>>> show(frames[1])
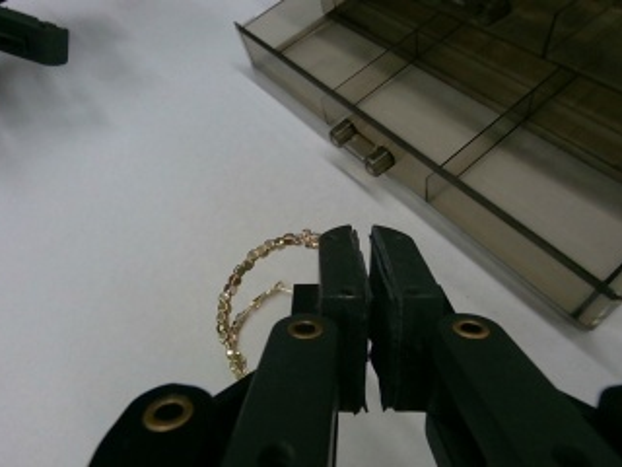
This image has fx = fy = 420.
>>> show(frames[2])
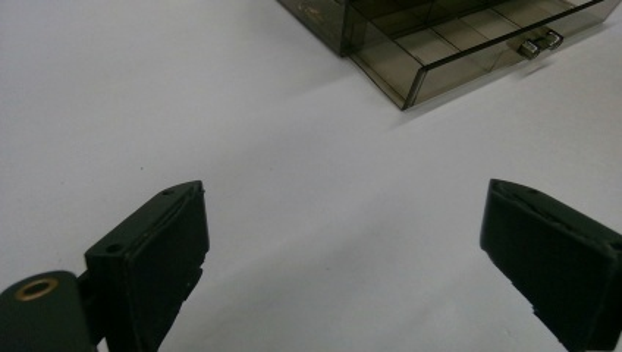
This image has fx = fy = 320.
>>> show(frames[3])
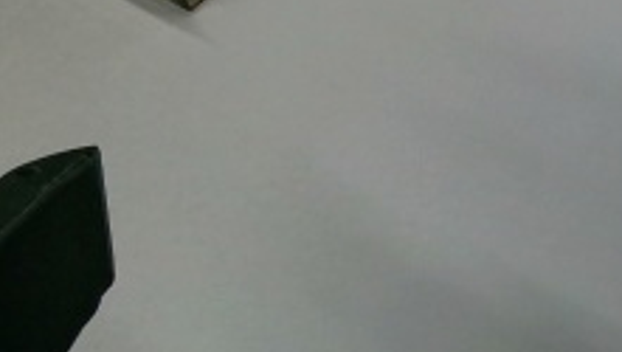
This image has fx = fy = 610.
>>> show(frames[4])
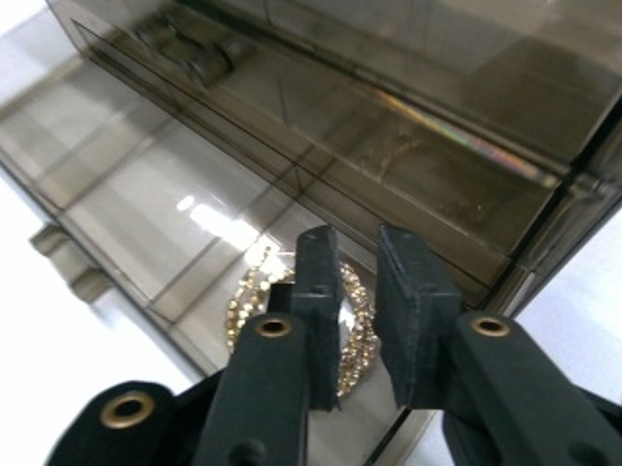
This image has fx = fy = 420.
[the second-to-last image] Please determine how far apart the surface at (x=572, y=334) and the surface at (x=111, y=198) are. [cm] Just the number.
12.1
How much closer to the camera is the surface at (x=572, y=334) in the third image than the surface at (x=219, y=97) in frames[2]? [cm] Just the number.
6.5
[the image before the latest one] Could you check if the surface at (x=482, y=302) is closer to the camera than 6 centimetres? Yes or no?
no
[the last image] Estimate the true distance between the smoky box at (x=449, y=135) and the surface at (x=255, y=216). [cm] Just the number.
8.6
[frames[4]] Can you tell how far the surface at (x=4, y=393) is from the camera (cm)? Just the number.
13.3
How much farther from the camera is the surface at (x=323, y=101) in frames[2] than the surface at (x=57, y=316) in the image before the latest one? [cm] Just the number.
11.5
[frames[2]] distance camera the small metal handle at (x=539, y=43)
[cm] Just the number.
21.3
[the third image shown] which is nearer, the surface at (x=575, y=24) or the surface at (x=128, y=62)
surface at (x=575, y=24)
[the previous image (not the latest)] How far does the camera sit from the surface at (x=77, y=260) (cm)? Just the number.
8.2
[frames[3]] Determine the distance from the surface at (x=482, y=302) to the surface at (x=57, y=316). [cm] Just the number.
8.9
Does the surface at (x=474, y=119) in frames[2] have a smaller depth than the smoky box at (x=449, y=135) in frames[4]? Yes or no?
no
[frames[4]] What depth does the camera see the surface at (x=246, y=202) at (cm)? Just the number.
16.0
